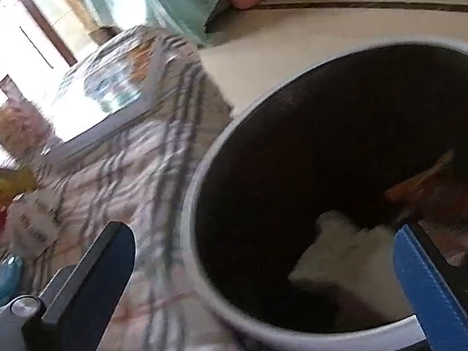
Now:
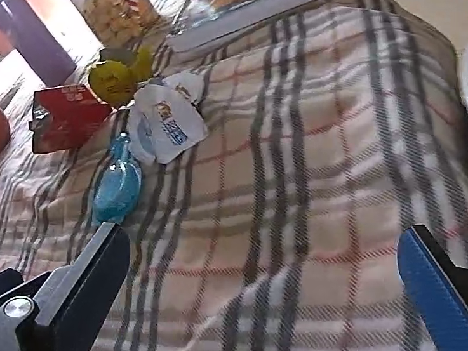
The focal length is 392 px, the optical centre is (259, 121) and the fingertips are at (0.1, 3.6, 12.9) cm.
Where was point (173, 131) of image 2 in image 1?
[35, 234]
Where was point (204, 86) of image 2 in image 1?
[61, 196]
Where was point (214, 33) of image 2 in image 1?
[75, 148]
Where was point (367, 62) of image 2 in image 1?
[149, 174]
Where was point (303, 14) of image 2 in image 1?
[130, 129]
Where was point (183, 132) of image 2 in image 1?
[42, 234]
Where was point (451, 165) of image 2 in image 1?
[171, 256]
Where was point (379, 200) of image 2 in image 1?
[140, 280]
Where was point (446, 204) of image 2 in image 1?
[166, 283]
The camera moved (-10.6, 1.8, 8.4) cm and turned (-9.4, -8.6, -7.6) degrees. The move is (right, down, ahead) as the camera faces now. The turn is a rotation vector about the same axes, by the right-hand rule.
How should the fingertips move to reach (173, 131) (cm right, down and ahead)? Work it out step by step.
Match in image 1: (35, 234)
Lens distortion: too large to triangulate
Depth ≈ 25.5 cm
Right of the camera = (x - centre x) * depth / focal length = (173 - 259) * 25.5 / 392 = -5.6 cm
Down from the camera = (y - centre y) * depth / focal length = (131 - 121) * 25.5 / 392 = 0.7 cm
Offset = (right, down, depth) - fingertips = (-5.6, 0.7, 25.5) - (0.1, 3.6, 12.9) = (-5.7, -2.9, 12.6) cm
Between the fingers? no
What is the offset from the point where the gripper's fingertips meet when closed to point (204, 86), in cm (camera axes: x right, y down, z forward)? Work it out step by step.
Match in image 1: (61, 196)
Lens distortion: too large to triangulate
Depth ≈ 30.7 cm
Right of the camera = (x - centre x) * depth / focal length = (204 - 259) * 30.7 / 392 = -4.3 cm
Down from the camera = (y - centre y) * depth / focal length = (86 - 121) * 30.7 / 392 = -2.7 cm
Offset = (right, down, depth) - fingertips = (-4.3, -2.7, 30.7) - (0.1, 3.6, 12.9) = (-4.4, -6.3, 17.8) cm
Between the fingers? no
